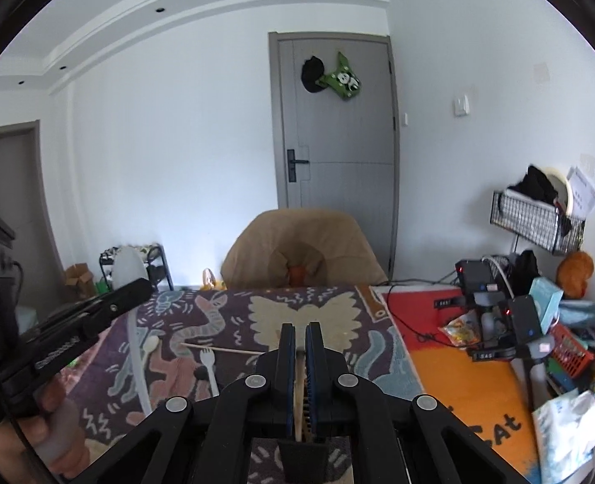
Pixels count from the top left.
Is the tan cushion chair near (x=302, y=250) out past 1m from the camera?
No
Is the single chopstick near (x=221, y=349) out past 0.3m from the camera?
Yes
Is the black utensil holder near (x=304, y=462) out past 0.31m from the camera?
No
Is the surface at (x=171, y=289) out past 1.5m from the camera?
Yes
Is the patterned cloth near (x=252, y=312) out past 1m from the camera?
No
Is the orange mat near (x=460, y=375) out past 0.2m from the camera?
Yes
